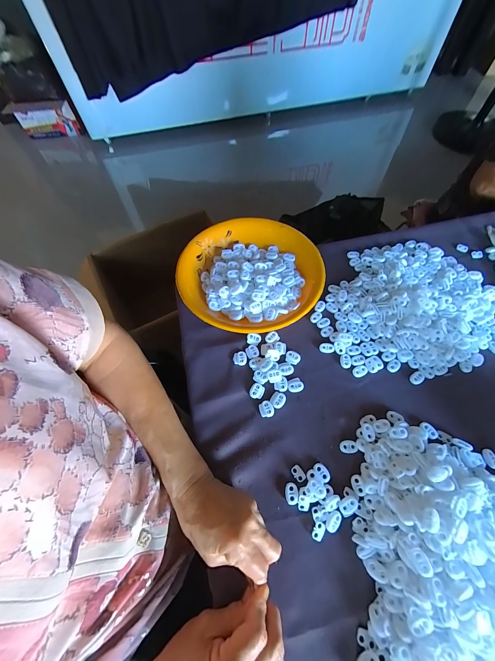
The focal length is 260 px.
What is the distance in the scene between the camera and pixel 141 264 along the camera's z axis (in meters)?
0.966

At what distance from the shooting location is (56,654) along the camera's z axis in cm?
18.7

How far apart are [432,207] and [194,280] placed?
0.902m

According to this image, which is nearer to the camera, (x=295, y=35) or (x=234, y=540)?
(x=234, y=540)

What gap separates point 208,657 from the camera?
0.216m

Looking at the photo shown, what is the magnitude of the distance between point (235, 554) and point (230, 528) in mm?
20

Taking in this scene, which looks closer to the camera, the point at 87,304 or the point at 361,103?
the point at 87,304

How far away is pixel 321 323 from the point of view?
1.396 ft

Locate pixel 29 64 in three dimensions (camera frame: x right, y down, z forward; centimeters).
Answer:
(-146.4, -178.2, 174.7)

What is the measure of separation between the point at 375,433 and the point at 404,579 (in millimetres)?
139

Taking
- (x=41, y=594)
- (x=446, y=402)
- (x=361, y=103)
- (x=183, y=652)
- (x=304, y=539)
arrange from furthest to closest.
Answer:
(x=361, y=103), (x=446, y=402), (x=304, y=539), (x=183, y=652), (x=41, y=594)

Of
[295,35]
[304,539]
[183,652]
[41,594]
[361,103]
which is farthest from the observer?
[361,103]

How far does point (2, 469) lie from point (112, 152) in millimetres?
2595

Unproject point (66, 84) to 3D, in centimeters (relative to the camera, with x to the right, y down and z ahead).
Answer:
(-118.7, -161.4, 170.8)

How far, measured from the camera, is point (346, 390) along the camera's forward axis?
0.376 meters

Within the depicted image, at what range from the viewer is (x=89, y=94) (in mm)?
1740

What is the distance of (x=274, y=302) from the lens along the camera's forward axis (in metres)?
0.412

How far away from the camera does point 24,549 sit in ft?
0.511

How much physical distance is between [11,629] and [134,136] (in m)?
2.497

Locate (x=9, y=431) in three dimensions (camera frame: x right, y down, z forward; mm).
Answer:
(-139, 59, 151)

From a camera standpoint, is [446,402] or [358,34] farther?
[358,34]

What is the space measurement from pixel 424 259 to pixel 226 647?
0.588m

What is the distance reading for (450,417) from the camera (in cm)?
35.5
